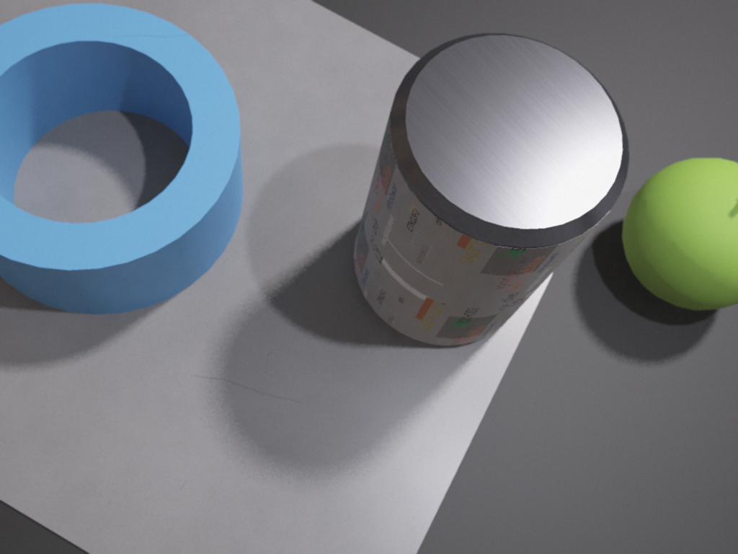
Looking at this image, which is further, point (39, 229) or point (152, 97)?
point (152, 97)

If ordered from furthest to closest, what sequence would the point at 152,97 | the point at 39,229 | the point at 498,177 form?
1. the point at 152,97
2. the point at 39,229
3. the point at 498,177

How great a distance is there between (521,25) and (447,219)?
0.667 feet

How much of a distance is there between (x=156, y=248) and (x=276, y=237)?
6.9cm

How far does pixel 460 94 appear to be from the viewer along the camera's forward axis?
9.33 inches

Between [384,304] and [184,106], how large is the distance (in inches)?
4.33

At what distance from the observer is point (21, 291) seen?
1.003ft

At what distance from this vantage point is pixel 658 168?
0.37 metres

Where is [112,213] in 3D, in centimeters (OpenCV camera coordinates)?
(-10.6, -2.6, 32.7)

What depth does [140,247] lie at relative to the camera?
273 millimetres

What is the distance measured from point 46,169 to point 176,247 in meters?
0.09

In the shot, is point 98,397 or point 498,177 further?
point 98,397

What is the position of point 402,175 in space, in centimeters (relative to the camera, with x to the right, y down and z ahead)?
(1.0, -2.9, 23.0)

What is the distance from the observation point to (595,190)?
0.23 m

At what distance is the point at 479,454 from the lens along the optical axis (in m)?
0.31

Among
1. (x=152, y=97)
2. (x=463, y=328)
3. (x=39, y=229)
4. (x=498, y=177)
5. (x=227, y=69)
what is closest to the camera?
(x=498, y=177)

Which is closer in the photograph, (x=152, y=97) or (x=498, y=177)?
(x=498, y=177)

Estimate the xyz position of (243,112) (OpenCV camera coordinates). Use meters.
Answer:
(-0.055, -0.073, 0.352)

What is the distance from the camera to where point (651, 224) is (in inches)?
12.22

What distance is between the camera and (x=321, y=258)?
33.2 cm

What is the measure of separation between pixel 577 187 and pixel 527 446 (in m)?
0.13

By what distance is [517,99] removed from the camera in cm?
23.9

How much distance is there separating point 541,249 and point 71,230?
6.22 inches
